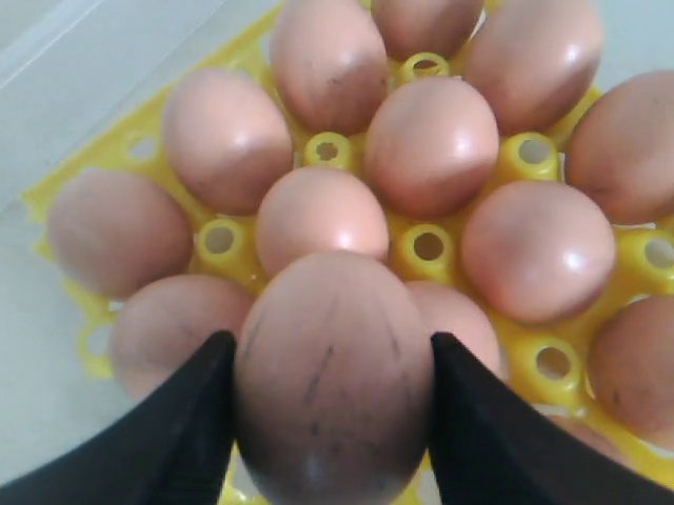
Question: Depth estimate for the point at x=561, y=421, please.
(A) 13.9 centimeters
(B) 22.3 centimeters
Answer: (A) 13.9 centimeters

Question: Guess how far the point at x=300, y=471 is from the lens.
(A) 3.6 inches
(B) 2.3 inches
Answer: (A) 3.6 inches

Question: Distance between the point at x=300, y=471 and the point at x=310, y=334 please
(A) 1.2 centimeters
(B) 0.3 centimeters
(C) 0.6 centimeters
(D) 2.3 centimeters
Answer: (D) 2.3 centimeters

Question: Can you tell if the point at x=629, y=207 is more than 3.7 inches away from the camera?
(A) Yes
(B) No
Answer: (A) Yes

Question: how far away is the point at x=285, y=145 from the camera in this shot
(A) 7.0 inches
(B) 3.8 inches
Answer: (A) 7.0 inches

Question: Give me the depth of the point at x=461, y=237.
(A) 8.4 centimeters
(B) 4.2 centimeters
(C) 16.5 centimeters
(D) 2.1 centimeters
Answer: (C) 16.5 centimeters

